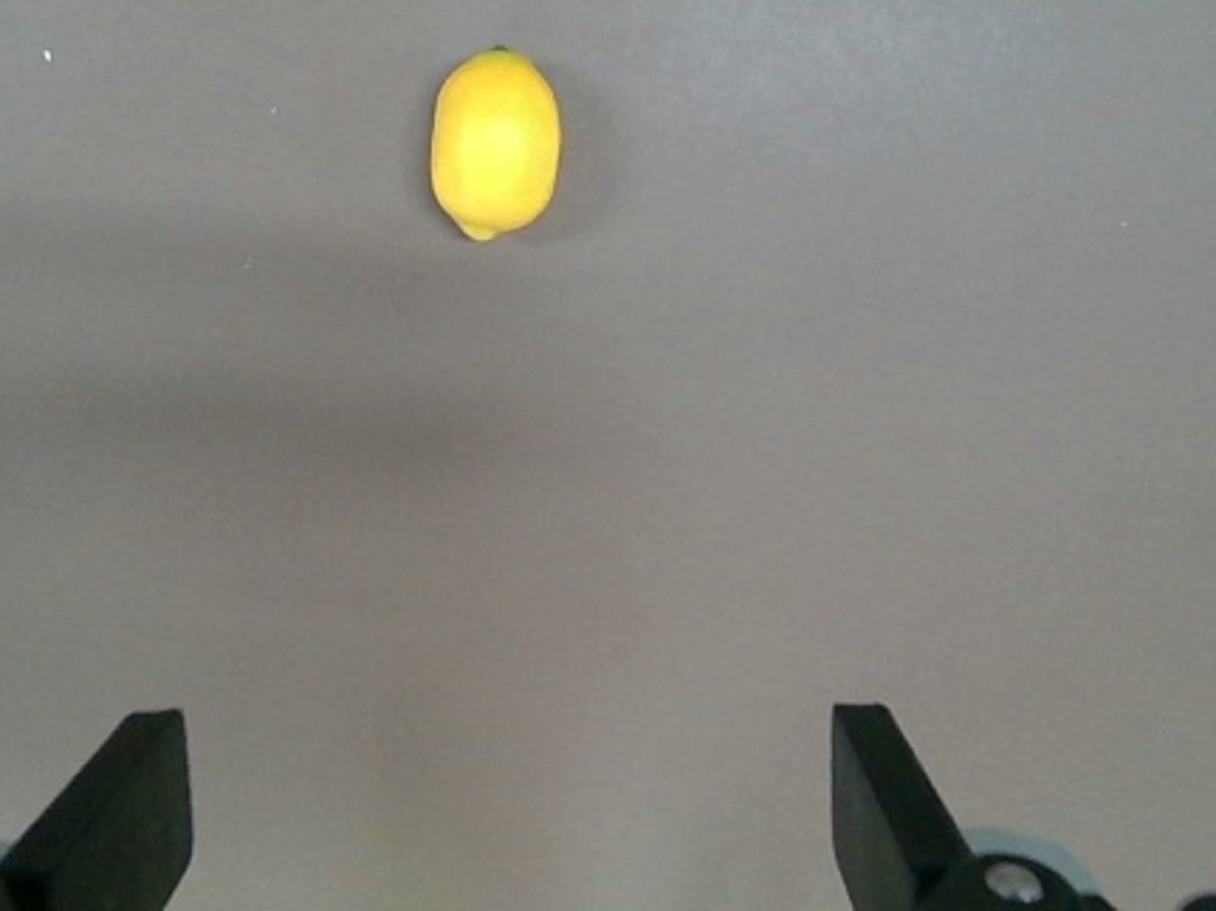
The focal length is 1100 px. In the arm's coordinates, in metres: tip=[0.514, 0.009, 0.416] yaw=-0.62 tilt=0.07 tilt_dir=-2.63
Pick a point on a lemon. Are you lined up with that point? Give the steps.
Lemon: at (497, 128)
Where the gripper would land: (577, 301)
Error right in the picture ≈ -0.033 m
Error up in the picture ≈ 0.089 m
Picture right, in the arm's axes = (cos(yaw), sin(yaw)) = (cos(-0.62), sin(-0.62)) = (0.814, -0.581)
Picture up, in the arm's axes = (-sin(yaw), cos(yaw)) = (0.581, 0.814)
Move = error right * picture right + error up * picture up = -0.033 * (0.814, -0.581) + 0.089 * (0.581, 0.814) = (0.025, 0.092) m
Goal = tip + move = (0.514, 0.009) + (0.025, 0.092) = (0.539, 0.101) m
Length of the move = sqrt(0.025^2 + 0.092^2) = 0.095 m
Lined up (within 0.02 m)? 0.095 >= 0.02, so no
